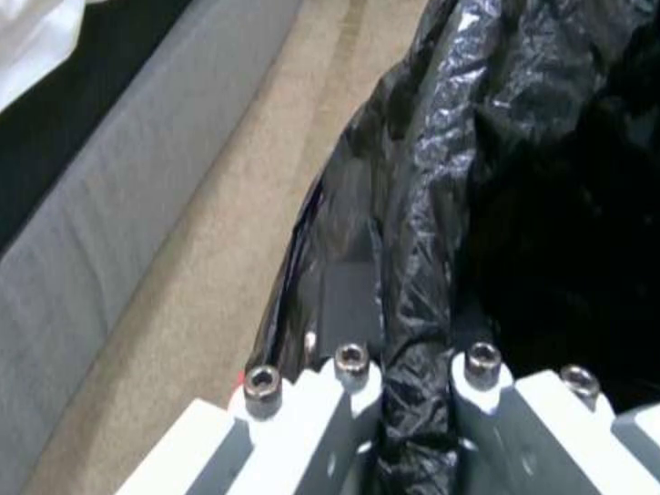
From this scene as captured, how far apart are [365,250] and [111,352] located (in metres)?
0.52

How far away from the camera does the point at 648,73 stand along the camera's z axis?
16.3 centimetres

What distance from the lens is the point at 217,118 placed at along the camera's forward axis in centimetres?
74.8

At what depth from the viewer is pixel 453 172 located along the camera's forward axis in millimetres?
119

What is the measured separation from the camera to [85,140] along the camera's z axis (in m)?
0.49

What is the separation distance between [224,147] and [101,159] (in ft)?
0.98

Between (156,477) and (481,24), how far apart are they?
12.6 centimetres

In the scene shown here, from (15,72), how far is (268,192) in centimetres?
40.2

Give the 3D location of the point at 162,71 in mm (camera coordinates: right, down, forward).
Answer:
(-218, -173, 594)

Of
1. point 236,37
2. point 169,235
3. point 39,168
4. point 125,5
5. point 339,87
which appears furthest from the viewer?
point 339,87

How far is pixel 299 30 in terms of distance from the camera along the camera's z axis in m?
1.05

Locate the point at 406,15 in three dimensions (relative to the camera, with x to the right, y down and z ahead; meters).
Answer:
(0.191, -0.428, 1.091)

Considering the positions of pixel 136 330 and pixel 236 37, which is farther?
pixel 236 37

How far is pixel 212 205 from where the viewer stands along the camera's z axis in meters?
0.71

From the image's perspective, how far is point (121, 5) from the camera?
519mm

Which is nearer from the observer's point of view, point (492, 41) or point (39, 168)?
point (492, 41)

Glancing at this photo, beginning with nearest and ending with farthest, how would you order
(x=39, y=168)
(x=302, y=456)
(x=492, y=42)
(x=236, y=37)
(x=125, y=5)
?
(x=302, y=456), (x=492, y=42), (x=39, y=168), (x=125, y=5), (x=236, y=37)

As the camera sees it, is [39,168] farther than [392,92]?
Yes

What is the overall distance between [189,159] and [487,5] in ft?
1.99

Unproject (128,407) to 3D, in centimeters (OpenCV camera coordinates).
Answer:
(-22.9, 13.8, 51.4)

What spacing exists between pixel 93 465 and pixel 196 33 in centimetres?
45.1

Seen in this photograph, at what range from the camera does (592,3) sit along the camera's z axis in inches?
5.60

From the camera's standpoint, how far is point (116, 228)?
21.26 inches
